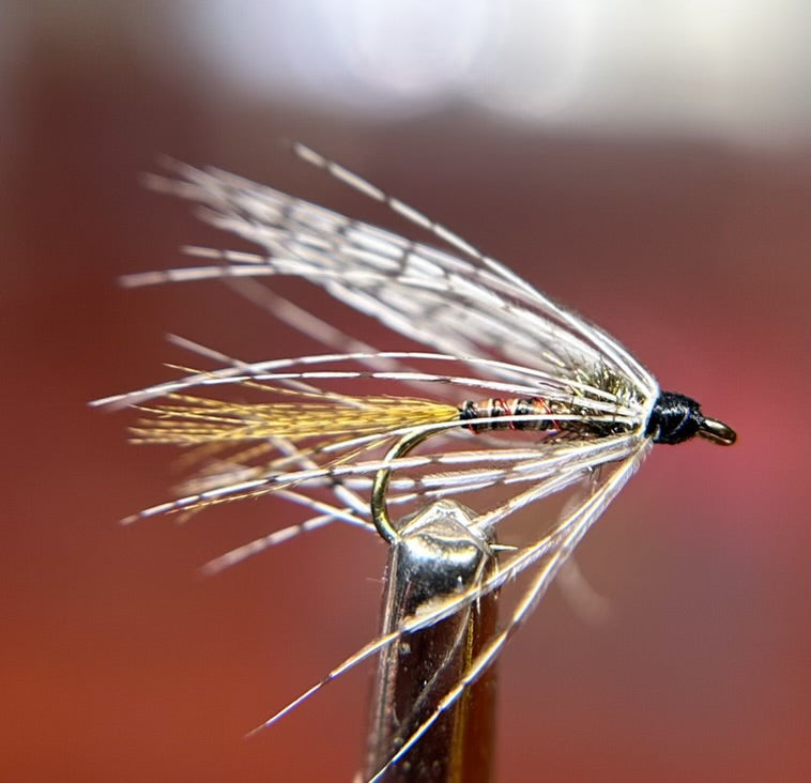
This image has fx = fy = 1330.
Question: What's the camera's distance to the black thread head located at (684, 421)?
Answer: Maybe 54 millimeters.

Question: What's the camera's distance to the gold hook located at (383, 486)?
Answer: Maybe 51 millimeters.

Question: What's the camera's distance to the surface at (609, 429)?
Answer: Maybe 54 millimeters.

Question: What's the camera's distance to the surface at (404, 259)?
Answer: Maybe 57 millimeters.

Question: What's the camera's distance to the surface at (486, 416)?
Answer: Maybe 53 millimeters.

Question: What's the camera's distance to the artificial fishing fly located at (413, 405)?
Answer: Maybe 54 millimeters.

